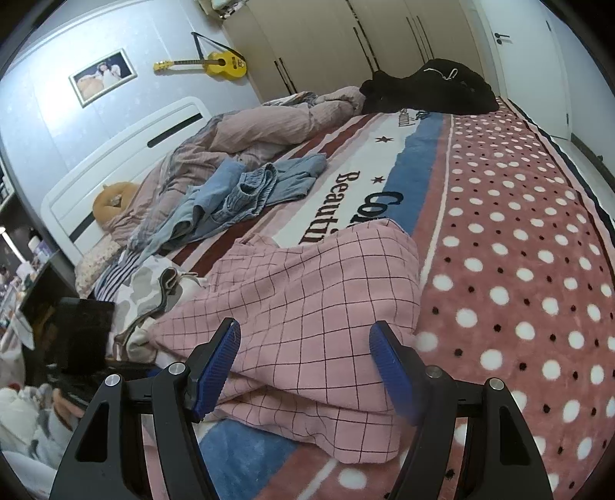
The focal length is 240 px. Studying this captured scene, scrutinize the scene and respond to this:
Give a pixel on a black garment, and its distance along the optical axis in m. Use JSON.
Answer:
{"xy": [434, 92], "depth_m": 0.559}

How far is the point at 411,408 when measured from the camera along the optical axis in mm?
61

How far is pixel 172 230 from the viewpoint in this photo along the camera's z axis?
0.515 metres

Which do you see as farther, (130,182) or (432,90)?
(130,182)

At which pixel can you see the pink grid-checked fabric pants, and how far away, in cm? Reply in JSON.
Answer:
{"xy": [307, 292], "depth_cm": 16.7}

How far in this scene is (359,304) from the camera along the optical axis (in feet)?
0.466

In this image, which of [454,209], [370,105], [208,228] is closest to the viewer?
[454,209]

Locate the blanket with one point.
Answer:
(519, 269)

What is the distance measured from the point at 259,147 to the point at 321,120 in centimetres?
27.6

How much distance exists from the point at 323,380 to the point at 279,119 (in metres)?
0.913

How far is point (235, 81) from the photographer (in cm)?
180.7

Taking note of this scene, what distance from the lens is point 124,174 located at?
1.143m

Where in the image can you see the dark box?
[82,330]

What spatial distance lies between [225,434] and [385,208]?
13.38 inches

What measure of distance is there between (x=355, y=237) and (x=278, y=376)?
0.112 metres

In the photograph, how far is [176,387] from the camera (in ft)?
0.203

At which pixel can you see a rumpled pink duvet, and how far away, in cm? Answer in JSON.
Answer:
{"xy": [261, 122], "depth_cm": 77.8}

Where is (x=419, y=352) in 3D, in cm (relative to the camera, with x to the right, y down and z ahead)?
(9.1, 7.1, 16.1)

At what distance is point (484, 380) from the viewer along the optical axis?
0.117m

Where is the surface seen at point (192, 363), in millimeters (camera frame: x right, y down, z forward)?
(-42, 38, 77)

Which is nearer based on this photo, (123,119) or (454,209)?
(454,209)

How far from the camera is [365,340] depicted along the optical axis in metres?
0.127
